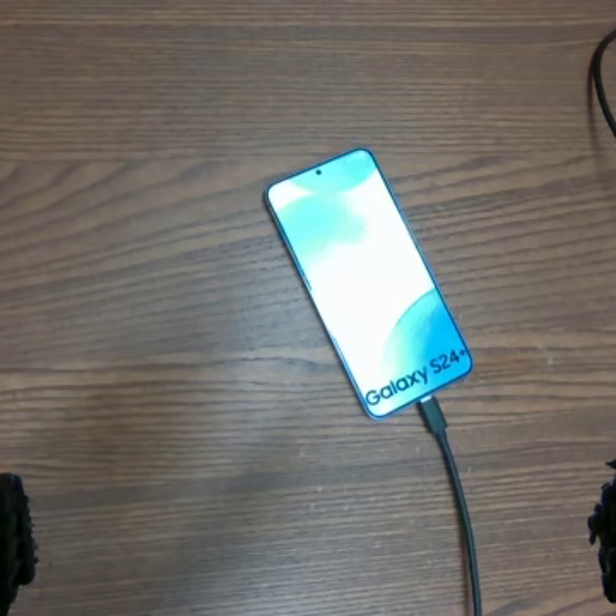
| width of the phone at [363, 271] | 0.07 m. |
| the phone at [363, 271] end-to-end length | 0.16 m. |
| camera range to the phone at [363, 271] | 0.34 m. |
